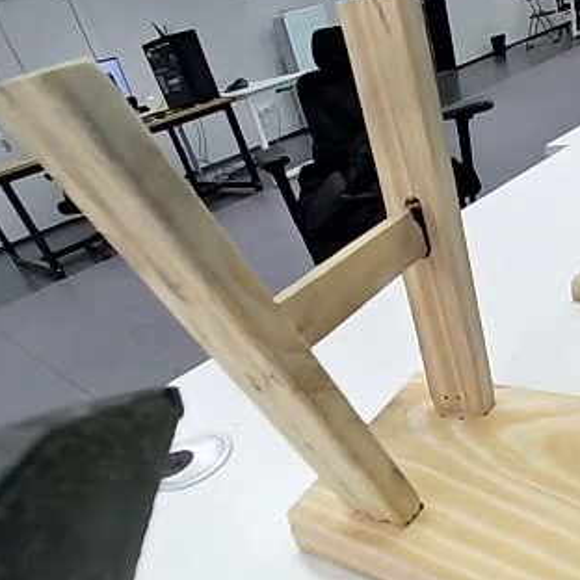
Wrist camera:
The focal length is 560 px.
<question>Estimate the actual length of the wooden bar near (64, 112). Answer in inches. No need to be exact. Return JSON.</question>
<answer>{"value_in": 8}</answer>
